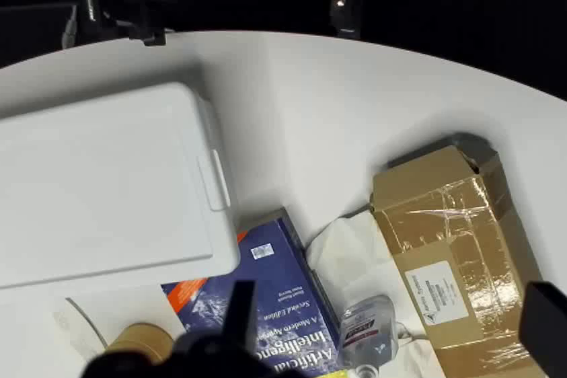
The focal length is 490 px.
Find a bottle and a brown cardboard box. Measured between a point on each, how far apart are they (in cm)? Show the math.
Bottle: at (369, 338), depth ≈ 56.3 cm
Brown cardboard box: at (441, 200), depth ≈ 53.5 cm
Difference in the image plane ≈ 17.2 cm
Depth difference = 56.3 - 53.5 = 2.8 cm
Total distance = sqrt(difference in the image plane^2 + depth difference^2) = sqrt(17.2^2 + 2.8^2) = 17.4 cm
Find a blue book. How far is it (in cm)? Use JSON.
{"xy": [294, 345], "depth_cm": 63.9}
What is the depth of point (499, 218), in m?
0.54
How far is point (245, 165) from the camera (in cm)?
60.3
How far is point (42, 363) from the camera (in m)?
0.75
